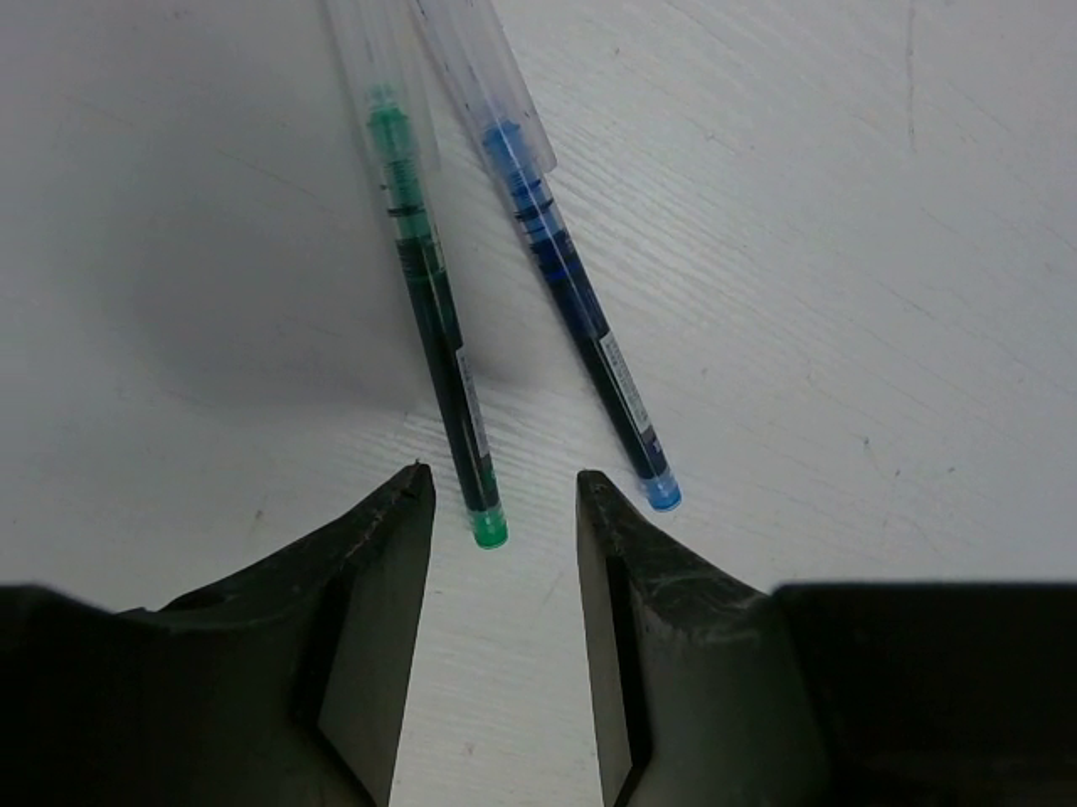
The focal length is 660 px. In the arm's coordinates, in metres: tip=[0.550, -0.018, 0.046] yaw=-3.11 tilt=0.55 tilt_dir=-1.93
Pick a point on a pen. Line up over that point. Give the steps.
Pen: at (397, 130)
Where the gripper would land: (484, 438)
Error right in the picture ≈ -0.017 m
Error up in the picture ≈ 0.075 m
Picture right, in the arm's axes = (cos(yaw), sin(yaw)) = (cos(-3.11), sin(-3.11)) = (-1.000, -0.032)
Picture up, in the arm's axes = (-sin(yaw), cos(yaw)) = (0.032, -1.000)
Move = error right * picture right + error up * picture up = -0.017 * (-1.000, -0.032) + 0.075 * (0.032, -1.000) = (0.019, -0.074) m
New position = tip + move = (0.550, -0.018) + (0.019, -0.074) = (0.569, -0.092) m
Length of the move = sqrt(0.019^2 + (-0.074)^2) = 0.076 m
Lined up before moving (within 0.02 m)? 0.076 >= 0.02, so no
